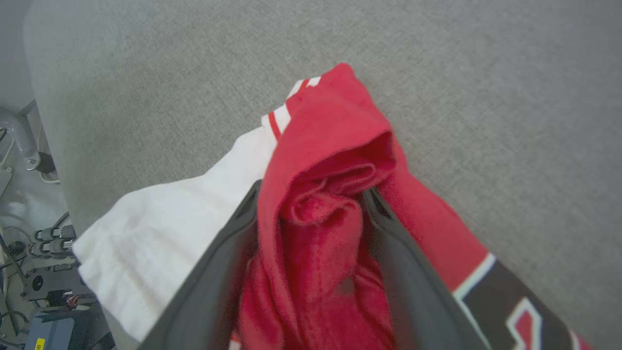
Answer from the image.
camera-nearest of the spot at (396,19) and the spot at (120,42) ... spot at (396,19)
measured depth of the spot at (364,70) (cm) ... 15
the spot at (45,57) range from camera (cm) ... 24
